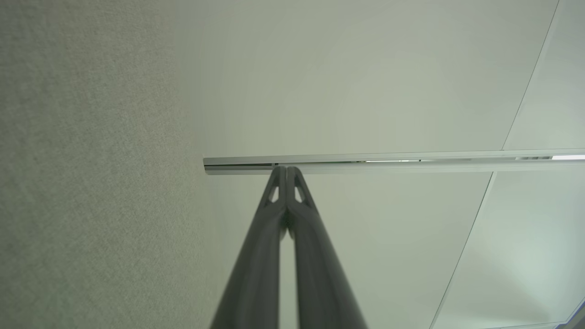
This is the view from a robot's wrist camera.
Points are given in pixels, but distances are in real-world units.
range point [454, 75] to point [434, 216] - 21 in.
distance from camera to point [207, 303] - 15 in.
camera-to-point [475, 98] distance - 27 in.
point [71, 272] distance from lens - 6 in.
camera-to-point [454, 75] distance - 26 in.
sensor-to-point [434, 216] distance - 34 in.
closest to lens, point [223, 172] or point [135, 180] - Point [135, 180].
